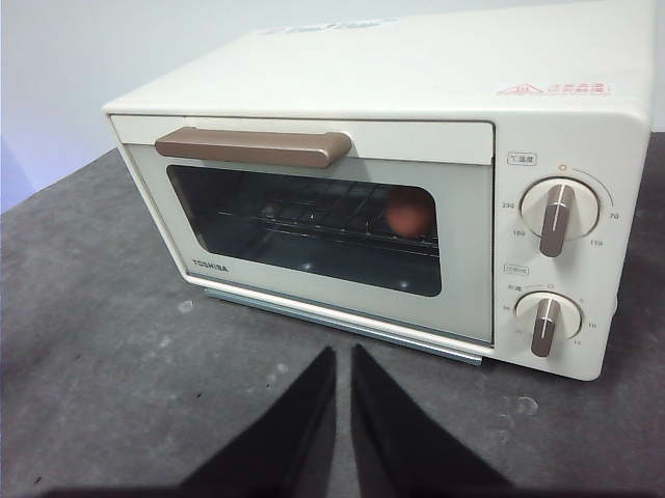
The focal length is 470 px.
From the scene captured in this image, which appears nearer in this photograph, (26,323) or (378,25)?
(378,25)

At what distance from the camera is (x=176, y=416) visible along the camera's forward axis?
0.364 meters

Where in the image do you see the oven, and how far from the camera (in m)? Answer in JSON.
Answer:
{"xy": [312, 156], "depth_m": 0.258}

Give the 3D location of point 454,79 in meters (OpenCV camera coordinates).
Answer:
(0.064, -0.095, 0.266)

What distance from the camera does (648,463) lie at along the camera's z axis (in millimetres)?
276

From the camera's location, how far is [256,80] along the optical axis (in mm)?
339

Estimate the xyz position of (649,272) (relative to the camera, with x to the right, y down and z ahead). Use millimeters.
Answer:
(263, 21, 400)

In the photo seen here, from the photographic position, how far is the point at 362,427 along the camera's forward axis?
0.321 feet

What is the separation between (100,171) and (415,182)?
2.355 ft

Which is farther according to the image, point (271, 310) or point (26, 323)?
point (26, 323)

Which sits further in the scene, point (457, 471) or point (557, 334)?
point (557, 334)

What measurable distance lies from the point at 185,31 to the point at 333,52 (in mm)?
549

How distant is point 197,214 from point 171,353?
0.127 meters

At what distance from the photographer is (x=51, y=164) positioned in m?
1.232

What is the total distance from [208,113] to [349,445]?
243 mm

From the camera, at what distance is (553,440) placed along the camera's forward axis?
29.8 cm

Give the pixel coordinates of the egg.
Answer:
(411, 215)

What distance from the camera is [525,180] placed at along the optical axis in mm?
236

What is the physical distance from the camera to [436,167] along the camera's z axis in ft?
0.843
